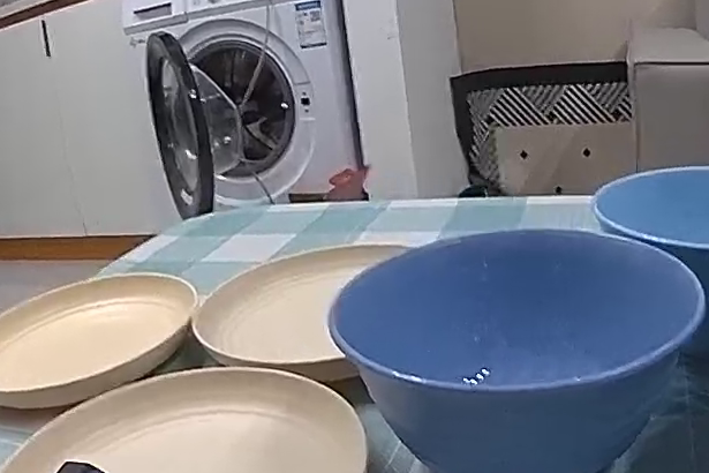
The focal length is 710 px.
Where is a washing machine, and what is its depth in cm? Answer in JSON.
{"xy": [240, 40], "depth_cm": 163.6}
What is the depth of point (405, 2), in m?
1.618
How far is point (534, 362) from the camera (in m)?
0.377
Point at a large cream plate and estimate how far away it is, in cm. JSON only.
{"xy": [74, 343], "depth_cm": 51.5}
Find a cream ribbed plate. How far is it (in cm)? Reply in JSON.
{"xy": [265, 316], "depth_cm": 53.0}
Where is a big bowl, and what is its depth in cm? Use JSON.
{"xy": [515, 359], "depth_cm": 37.9}
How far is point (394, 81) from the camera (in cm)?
162.9
